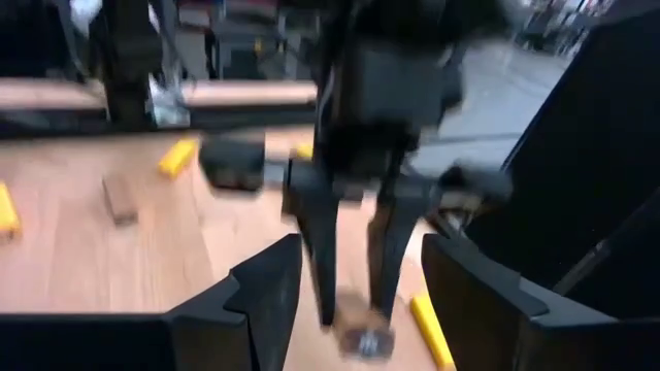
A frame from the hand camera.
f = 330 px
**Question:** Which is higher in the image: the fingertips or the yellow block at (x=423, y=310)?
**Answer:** the fingertips

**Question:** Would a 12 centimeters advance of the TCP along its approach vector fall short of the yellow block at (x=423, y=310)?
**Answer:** yes

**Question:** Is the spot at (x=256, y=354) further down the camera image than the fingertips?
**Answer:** yes

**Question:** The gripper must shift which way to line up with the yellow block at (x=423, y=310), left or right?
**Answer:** right

